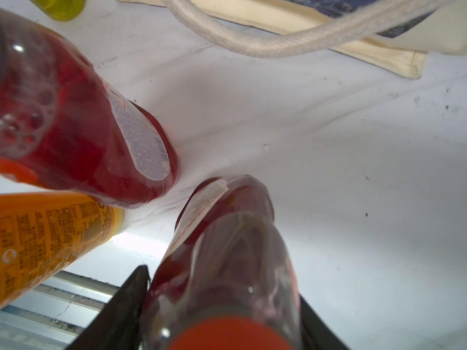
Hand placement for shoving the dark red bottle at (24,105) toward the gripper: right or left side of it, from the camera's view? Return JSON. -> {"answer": "left"}
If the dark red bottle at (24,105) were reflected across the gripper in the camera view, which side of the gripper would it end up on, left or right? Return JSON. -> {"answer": "right"}
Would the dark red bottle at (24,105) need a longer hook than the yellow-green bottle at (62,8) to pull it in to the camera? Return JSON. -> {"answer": "no"}
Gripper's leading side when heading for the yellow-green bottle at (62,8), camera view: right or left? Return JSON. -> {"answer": "left"}
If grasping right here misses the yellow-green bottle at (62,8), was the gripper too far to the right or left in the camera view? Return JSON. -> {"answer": "right"}
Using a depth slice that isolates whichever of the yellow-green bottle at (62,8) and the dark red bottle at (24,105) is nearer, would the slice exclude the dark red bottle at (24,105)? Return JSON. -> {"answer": "no"}
